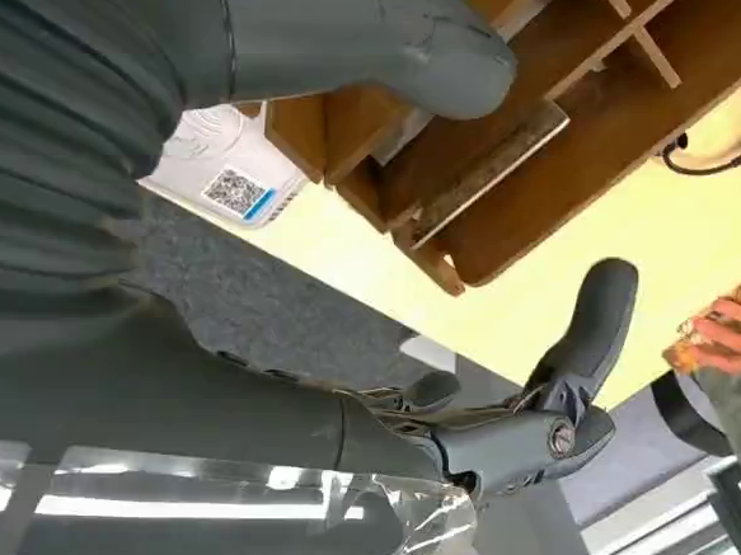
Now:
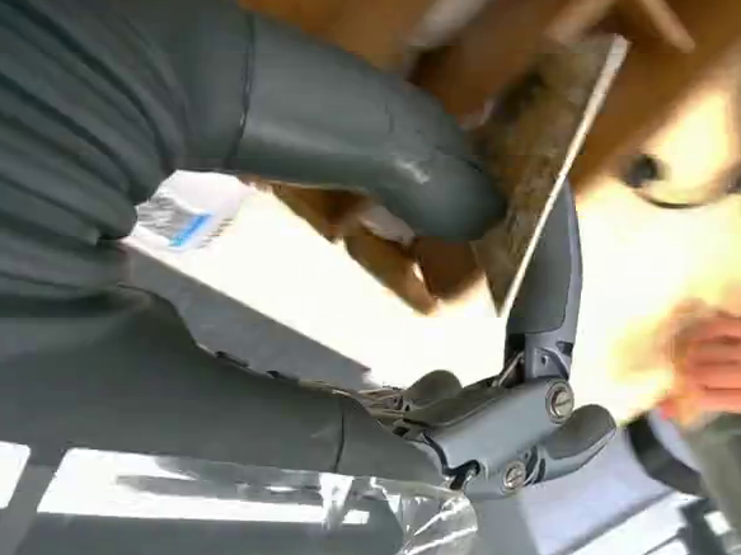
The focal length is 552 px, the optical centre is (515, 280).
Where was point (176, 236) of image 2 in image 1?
[246, 211]
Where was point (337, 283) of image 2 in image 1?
[383, 252]
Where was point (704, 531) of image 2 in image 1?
[735, 497]
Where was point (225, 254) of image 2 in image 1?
[285, 227]
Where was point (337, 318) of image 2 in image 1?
[383, 283]
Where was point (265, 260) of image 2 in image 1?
[319, 232]
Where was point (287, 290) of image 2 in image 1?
[339, 258]
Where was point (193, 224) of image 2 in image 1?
[261, 199]
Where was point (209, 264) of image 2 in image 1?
[271, 236]
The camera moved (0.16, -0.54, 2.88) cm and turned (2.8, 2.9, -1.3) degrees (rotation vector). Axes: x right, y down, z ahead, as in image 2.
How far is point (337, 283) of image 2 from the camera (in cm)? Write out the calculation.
Match in image 1: (383, 252)
Lens distortion: small
With the camera's turn undone = (383, 252) rotated by (-2.8, -2.9, 1.3) degrees = (354, 275)
Parallax in x = 354 - 337 = 17 px
Pixels from centre = 354 - 515 = -161 px
Depth = (focal length * move right - pixels from centre * move ahead) / parallax = (552 * 0.16 - (-161) * 2.88) / 17 = (88.32 - (-463.68)) / 17 = 552 / 17 = 32.5 cm
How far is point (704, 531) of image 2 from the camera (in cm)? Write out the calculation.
Match in image 1: (735, 497)
Lens distortion: small
With the camera's turn undone = (735, 497) rotated by (-2.8, -2.9, 1.3) degrees = (702, 529)
Parallax in x = 702 - 704 = -2 px, too small to triangulate
Depth by eye ≈ 323.7 cm
